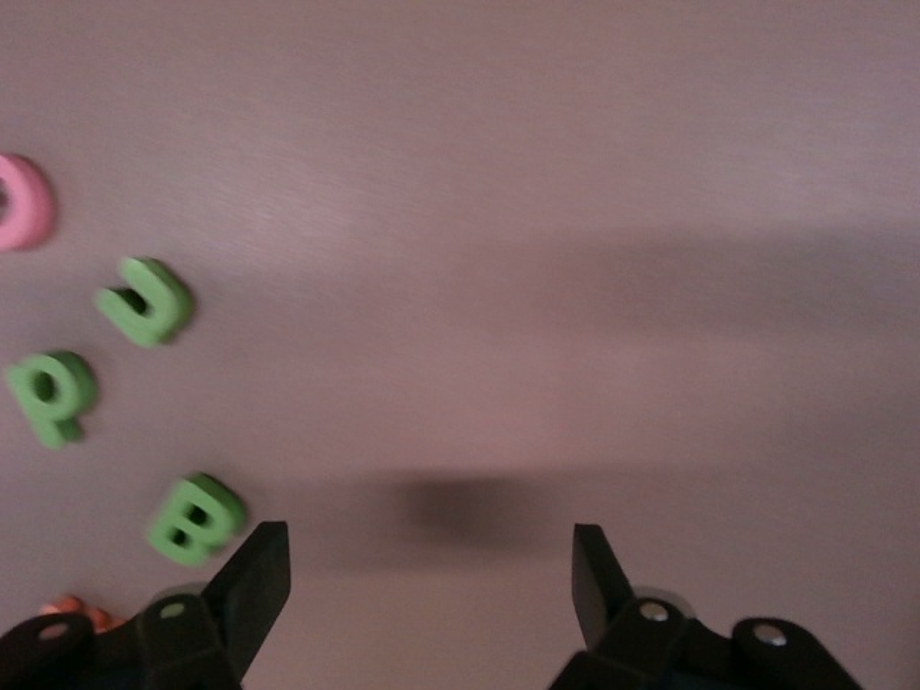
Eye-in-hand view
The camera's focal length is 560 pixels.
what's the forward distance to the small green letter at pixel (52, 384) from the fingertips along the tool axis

The small green letter at pixel (52, 384) is 1.6 in ahead.

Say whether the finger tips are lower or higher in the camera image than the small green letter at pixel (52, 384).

The finger tips are lower in the camera image.

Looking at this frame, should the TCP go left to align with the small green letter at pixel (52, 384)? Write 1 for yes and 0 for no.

1

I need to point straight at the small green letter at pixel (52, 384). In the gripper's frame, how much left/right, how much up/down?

In the gripper's frame, pointing the fingers straight at the small green letter at pixel (52, 384) calls for a shift of 5.5 in left and 1.8 in up.

